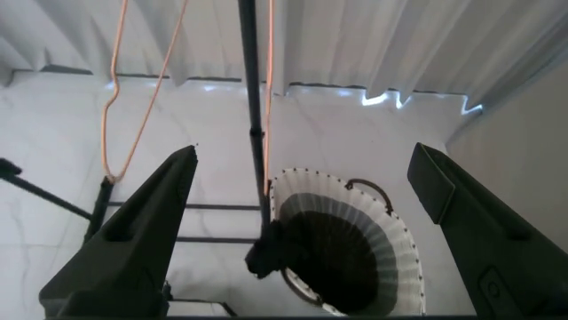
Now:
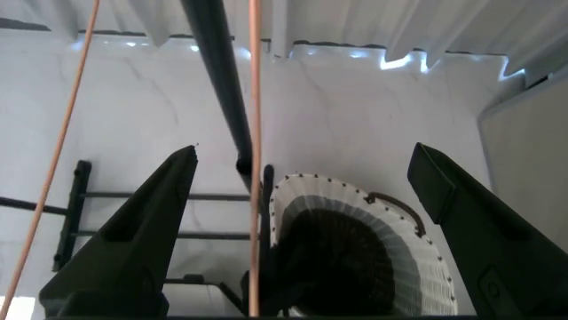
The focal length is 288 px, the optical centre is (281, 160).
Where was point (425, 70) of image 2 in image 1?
[400, 106]
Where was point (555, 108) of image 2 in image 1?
[500, 129]
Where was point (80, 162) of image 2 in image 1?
[105, 177]
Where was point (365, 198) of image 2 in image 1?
[345, 186]
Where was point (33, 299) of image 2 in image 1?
hidden
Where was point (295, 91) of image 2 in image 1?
[291, 121]
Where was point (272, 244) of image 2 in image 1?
[272, 220]
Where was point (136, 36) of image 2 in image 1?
[160, 79]
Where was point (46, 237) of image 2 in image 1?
[70, 242]
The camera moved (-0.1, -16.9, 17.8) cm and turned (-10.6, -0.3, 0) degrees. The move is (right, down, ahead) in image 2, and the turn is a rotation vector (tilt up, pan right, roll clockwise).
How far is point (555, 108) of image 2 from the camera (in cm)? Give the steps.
Same point in image 1: (500, 129)
Lens distortion: too large to triangulate
Depth ≈ 92.3 cm
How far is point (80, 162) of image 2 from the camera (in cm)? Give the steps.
Same point in image 1: (105, 177)
Lens distortion: small
Corrected for the turn = (105, 177) rotated by (10.6, 0.3, 0) degrees = (106, 124)
Parallax in y = 124 - 162 = -38 px
Pixels from centre = 124 - 160 = -36 px
Depth = (focal length · move down - pixels from centre · move ahead) / parallax = (288 · (-16.9) - (-36) · 17.8) / (-38) = (-4867.2 - (-640.8)) / (-38) = -4226.4 / (-38) = 111.2 cm
